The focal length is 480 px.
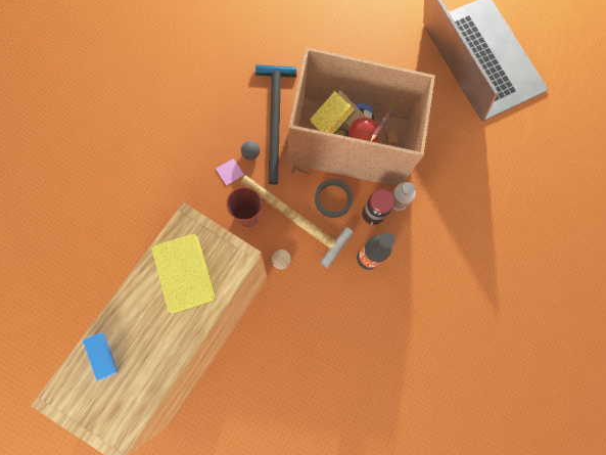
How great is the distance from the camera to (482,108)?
1.24m

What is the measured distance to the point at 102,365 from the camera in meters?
0.79

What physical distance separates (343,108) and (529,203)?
578 mm

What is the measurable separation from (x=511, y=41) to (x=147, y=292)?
3.935 feet

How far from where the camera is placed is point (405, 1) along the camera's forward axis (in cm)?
138.5

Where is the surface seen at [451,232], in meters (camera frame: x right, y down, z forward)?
(0.387, 0.013, 1.232)

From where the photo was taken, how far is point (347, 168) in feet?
3.94

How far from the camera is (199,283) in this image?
805mm

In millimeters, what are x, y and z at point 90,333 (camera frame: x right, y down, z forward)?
(-350, 176, 817)

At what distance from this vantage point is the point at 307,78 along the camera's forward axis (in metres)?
1.20

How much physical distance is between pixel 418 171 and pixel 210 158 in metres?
0.55

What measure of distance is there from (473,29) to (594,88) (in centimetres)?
39.0

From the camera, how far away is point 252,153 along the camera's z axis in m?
1.22

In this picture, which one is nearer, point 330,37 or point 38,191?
point 38,191

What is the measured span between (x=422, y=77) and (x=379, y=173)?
24.6 centimetres

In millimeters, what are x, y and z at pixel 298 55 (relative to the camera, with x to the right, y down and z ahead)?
(-9, -471, 1330)

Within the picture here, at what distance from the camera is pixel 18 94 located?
49.93 inches

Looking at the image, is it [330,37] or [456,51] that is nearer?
[456,51]

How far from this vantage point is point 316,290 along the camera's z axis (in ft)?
3.88

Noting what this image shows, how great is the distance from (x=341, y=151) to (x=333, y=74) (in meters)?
0.20
